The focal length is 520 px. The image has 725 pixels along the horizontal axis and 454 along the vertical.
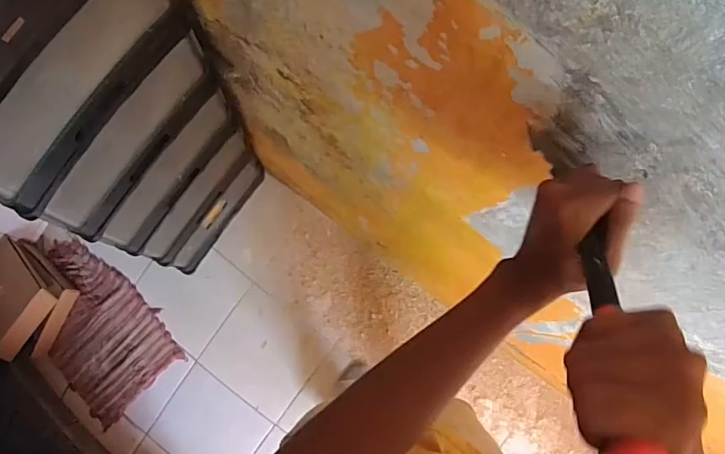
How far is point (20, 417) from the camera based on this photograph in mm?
1190

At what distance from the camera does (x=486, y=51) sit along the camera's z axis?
392 mm

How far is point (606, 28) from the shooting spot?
0.918 ft

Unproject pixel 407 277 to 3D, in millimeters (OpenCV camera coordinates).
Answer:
(130, 148, 1518)

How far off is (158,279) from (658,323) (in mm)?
1502

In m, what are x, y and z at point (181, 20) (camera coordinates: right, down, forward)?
(-0.277, -0.298, 0.690)

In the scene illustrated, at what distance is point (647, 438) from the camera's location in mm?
188

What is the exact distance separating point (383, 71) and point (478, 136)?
0.418 feet

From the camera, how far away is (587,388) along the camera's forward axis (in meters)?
0.213

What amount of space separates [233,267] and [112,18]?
3.403ft

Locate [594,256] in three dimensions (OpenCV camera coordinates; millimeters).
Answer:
(150, 19, 313)

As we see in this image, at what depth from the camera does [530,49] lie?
1.161 ft

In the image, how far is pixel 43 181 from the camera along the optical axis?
0.638 meters

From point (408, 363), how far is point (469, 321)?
60mm

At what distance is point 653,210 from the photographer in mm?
406

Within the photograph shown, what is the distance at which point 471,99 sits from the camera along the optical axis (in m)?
0.480
